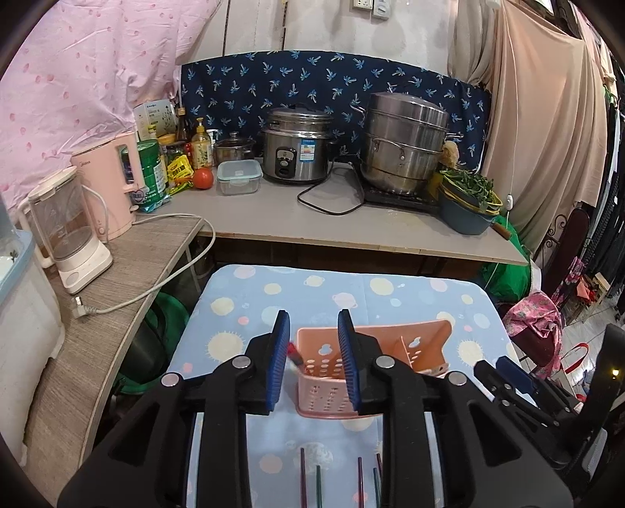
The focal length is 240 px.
camera range to the point at 147,187: 0.569 m.
the point at 186,331 observed depth: 0.379 m.
camera range to the point at 132,299: 0.322 m.
camera range gap the point at 456,111 over the point at 442,344: 0.543 m.
more distant of the point at 106,258 / the point at 228,72: The point at 228,72.
the point at 147,187 → the point at 442,344 length: 0.789 m.
